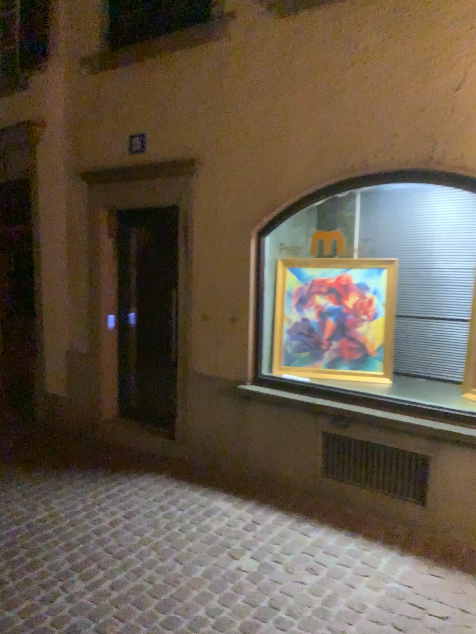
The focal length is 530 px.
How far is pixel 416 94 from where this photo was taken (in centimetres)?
304

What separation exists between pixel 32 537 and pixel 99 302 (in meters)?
2.17

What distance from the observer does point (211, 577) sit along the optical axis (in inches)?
107

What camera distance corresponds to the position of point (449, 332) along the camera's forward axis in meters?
3.91

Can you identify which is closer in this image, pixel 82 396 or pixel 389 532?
pixel 389 532

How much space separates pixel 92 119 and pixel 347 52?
8.20 ft

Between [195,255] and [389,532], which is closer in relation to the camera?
[389,532]

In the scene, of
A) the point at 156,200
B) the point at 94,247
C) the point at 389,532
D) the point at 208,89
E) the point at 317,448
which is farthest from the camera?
the point at 94,247

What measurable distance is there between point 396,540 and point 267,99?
9.52 ft

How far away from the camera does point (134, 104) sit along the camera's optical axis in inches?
172

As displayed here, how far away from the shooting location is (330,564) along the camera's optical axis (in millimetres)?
2809

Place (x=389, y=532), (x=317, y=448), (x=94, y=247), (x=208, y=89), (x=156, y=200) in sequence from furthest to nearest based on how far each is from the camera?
1. (x=94, y=247)
2. (x=156, y=200)
3. (x=208, y=89)
4. (x=317, y=448)
5. (x=389, y=532)

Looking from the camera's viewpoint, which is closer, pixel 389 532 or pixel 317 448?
pixel 389 532

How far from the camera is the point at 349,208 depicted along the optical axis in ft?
13.5

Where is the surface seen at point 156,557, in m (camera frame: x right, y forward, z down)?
(-0.44, 2.91, 1.35)

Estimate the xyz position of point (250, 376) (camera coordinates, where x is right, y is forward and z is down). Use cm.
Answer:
(10, 392, 49)

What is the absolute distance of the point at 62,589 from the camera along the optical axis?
2678 mm

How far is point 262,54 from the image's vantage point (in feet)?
11.9

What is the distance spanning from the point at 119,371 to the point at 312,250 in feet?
7.67

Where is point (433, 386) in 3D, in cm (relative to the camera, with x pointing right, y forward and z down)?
(145, 391, 56)

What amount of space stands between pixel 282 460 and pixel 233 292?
1.26 m

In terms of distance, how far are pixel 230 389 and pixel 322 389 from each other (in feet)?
2.31

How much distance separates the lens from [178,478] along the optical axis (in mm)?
3998
